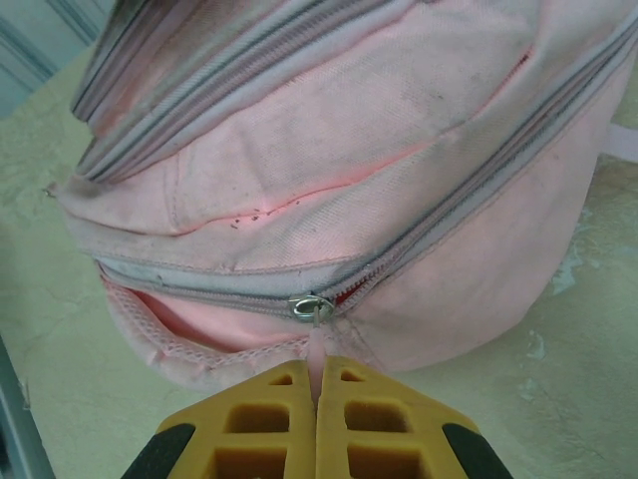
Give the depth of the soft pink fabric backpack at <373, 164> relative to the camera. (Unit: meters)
About 0.106 meters
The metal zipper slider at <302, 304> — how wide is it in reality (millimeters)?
About 12 millimeters
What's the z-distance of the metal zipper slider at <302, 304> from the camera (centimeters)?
About 11.0 centimeters
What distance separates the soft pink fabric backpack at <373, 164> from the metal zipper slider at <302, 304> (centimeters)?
About 4.3 centimeters
